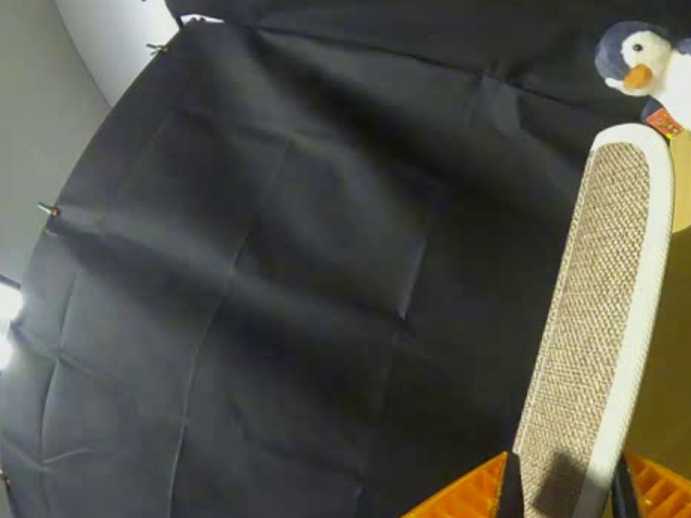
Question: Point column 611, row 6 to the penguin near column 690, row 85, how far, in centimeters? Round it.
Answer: 36 centimetres

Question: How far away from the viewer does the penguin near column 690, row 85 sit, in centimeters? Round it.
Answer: 42 centimetres

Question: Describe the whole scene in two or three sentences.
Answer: A gripper with orange fingers holds a long, flat object with a woven tan surface and a pale border. Behind it is a large, creased black cloth held up by clips along its edge. A plush penguin is at the upper right, and a light-coloured wall and bright lights show on the left.

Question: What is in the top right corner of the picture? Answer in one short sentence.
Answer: It is a plush penguin.

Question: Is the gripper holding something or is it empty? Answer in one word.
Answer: Holding

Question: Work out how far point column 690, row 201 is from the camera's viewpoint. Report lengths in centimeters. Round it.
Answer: 53 centimetres

